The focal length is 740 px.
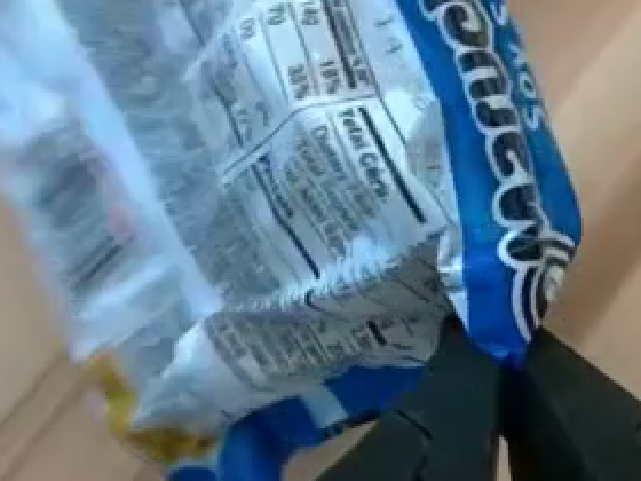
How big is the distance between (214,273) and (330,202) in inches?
0.96

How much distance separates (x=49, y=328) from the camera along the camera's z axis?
18.0cm

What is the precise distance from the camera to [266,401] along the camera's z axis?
0.407 feet

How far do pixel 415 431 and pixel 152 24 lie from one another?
0.077 metres

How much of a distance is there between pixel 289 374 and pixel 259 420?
0.053 feet

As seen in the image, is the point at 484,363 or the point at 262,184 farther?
the point at 262,184

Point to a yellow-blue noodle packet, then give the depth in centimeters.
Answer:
[252,150], 11.0 centimeters

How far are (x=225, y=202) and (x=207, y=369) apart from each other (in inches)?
1.05

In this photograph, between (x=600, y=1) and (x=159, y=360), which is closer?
(x=159, y=360)

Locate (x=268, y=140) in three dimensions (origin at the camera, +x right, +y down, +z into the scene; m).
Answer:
(-0.007, -0.014, 0.107)

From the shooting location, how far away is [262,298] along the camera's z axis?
0.114 m

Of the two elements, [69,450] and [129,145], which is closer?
[129,145]

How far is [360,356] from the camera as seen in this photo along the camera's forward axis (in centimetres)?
11.2

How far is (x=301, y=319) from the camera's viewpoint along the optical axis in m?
0.111

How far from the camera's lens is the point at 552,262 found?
0.305ft

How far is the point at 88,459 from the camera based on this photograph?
0.180 m

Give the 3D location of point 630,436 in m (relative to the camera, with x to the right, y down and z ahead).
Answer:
(0.029, 0.018, 0.066)

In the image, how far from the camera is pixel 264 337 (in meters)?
0.116
